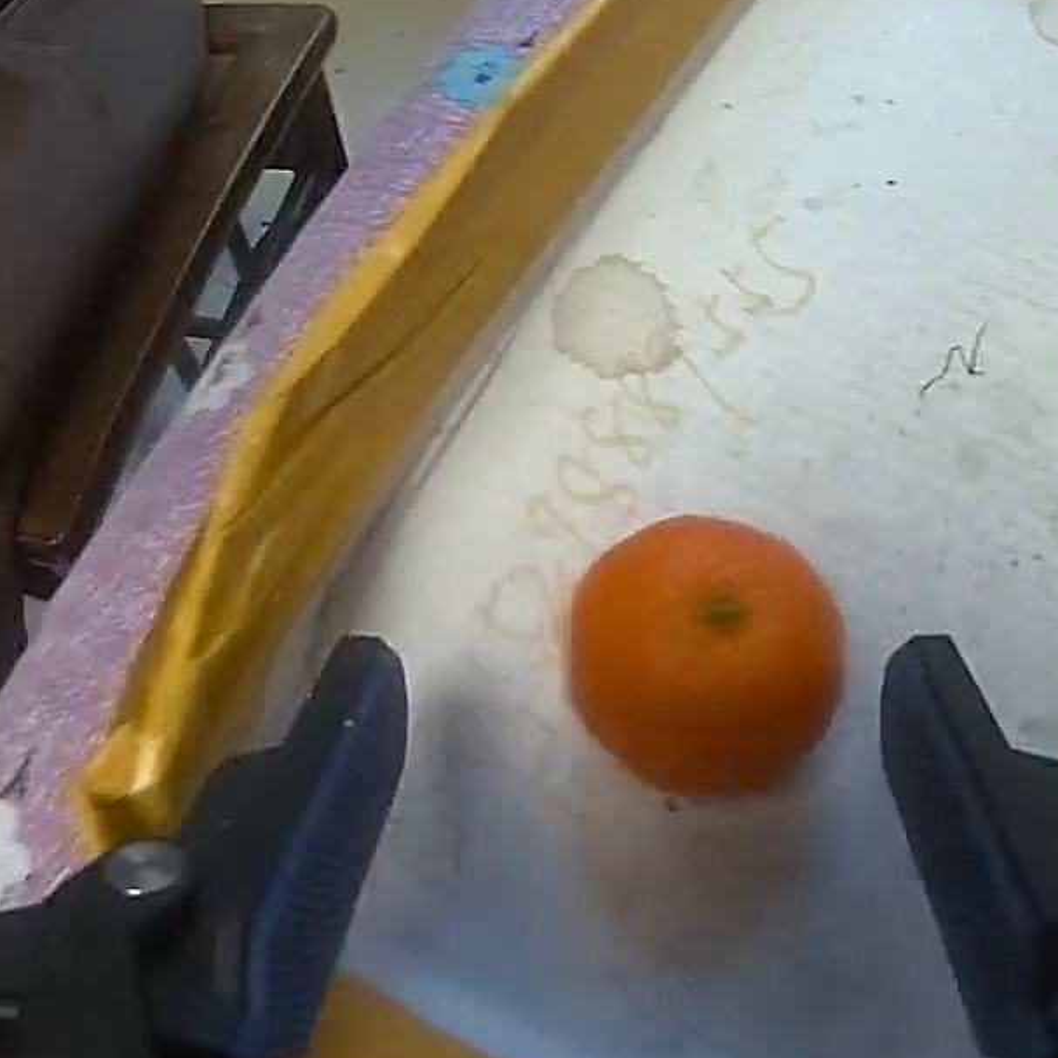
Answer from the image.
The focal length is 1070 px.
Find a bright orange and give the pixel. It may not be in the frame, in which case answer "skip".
(705, 654)
